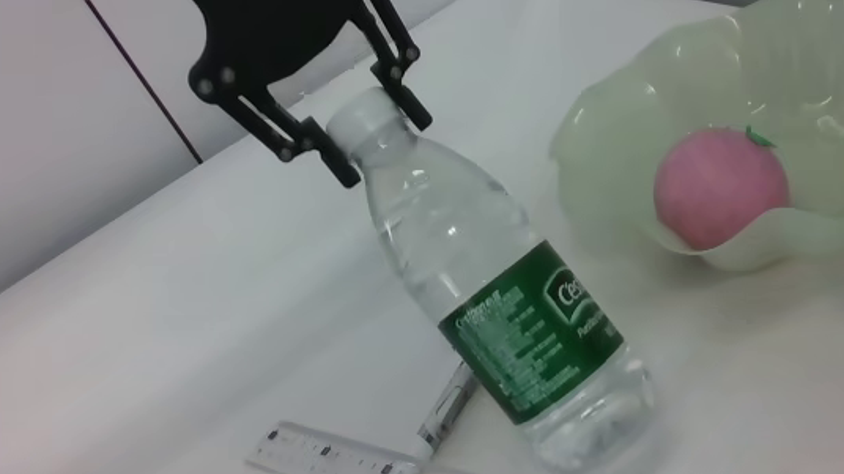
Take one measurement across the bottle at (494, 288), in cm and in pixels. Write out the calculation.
Actual span ≈ 17.5 cm
Edge pixels: (349, 102), (618, 445)
Apparent span = √((618 − 349)² + (445 − 102)²) = 436 px
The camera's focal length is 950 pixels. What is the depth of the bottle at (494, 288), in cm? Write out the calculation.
Depth = focal length × actual span ÷ apparent span = 950 × 17.5 ÷ 436 = 38.1 cm
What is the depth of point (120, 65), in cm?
82.2
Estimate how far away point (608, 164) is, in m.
0.530
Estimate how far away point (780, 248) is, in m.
0.430
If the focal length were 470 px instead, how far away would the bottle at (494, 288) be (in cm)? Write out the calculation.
Depth = focal length × actual span ÷ apparent span = 470 × 17.5 ÷ 436 = 18.9 cm
